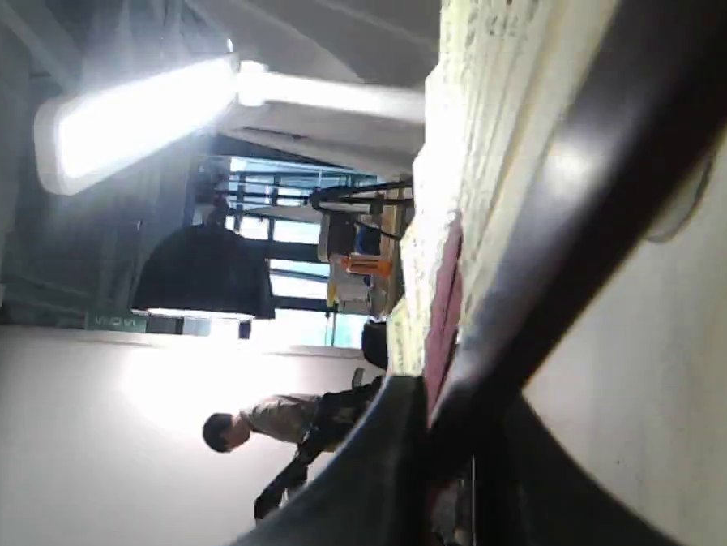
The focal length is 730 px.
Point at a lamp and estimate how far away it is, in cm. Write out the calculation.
Location: (204, 270)
Edge pixels: (143, 267), (267, 273)
Apparent size = sqrt((267 - 143)**2 + (273 - 267)**2) = 124 px
True size ~ 63.2 cm
Distance from the camera = focal length * true size / apparent size = 730 * 63.2 / 124 = 372.1 cm
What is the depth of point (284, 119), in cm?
277.3
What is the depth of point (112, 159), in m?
0.346
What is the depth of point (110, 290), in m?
5.010
